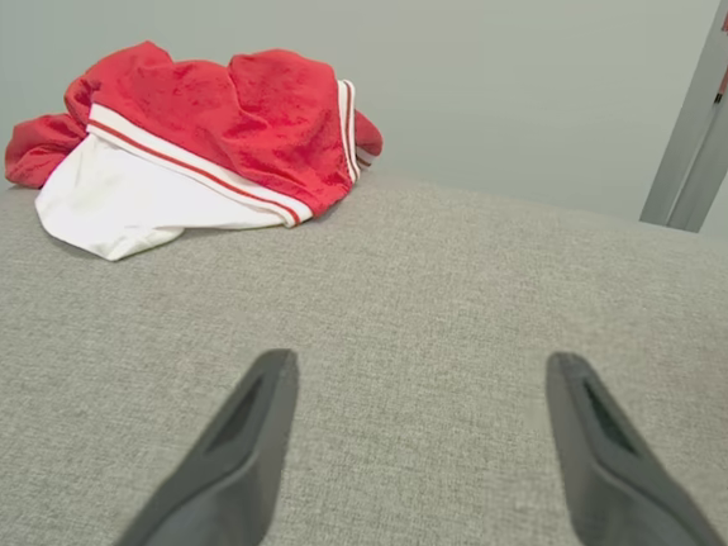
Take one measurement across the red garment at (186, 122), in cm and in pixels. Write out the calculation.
Real size: about 23.2 cm
Edge pixels: (66, 105), (380, 151)
Apparent size = sqrt((380 - 66)^2 + (151 - 105)^2) = 317 px
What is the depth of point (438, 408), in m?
0.25
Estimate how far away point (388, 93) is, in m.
0.72
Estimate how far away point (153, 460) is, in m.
0.22
